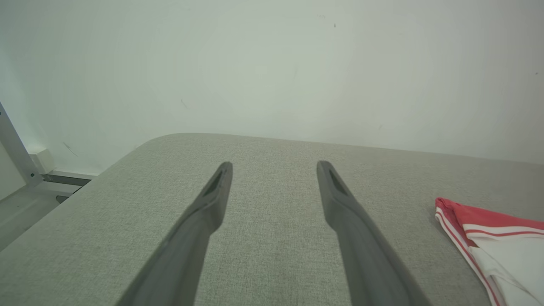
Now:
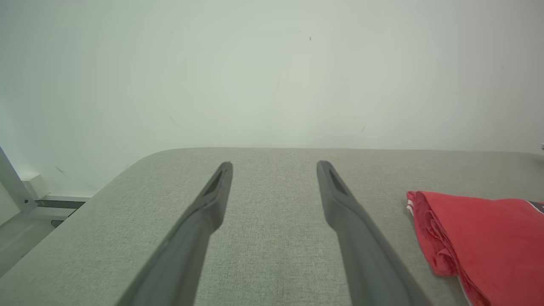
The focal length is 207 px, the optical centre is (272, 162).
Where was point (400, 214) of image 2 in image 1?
[426, 223]
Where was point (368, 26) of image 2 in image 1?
[399, 15]
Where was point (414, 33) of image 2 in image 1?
[448, 27]
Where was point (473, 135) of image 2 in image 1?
[497, 143]
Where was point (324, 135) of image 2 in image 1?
[340, 130]
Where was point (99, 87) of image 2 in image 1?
[110, 63]
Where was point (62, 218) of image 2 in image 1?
[67, 195]
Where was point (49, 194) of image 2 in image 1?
[55, 169]
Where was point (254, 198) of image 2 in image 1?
[267, 192]
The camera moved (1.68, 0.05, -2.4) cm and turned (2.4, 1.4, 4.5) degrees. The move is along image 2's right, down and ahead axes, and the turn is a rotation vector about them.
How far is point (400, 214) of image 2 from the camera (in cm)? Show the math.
Match in image 1: (426, 223)
Lens distortion: small
Corrected for the turn = (426, 223) rotated by (-2.4, -1.4, -4.5) degrees = (425, 219)
Disparity in x = 425 − 400 = 25 px
Pixels from centre = 425 − 272 = 153 px
Depth = (focal length × move right − pixels from centre × move ahead) / disparity = (207 × 1.68 − 153 × (-2.4)) / 25 = (347.76 − (-367.2)) / 25 = 714.96 / 25 = 28.6 cm
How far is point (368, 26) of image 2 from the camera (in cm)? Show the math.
Match in image 1: (399, 15)
Lens distortion: too large to triangulate
Estimated depth ≈ 52.3 cm
